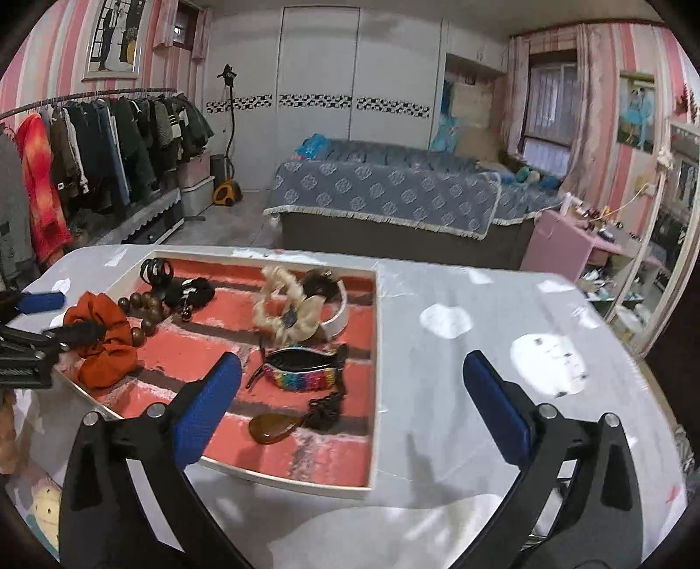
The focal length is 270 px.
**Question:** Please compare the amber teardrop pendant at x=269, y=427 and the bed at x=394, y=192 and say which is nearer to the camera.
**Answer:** amber teardrop pendant

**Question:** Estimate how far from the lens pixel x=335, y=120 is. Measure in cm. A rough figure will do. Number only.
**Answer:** 289

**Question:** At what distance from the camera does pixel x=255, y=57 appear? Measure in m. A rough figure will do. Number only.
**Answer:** 2.34

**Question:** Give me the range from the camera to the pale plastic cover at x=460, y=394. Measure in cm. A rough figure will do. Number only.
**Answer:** 21

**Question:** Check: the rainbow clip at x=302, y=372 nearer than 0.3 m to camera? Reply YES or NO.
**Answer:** YES

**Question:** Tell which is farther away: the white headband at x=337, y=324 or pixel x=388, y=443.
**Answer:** white headband at x=337, y=324

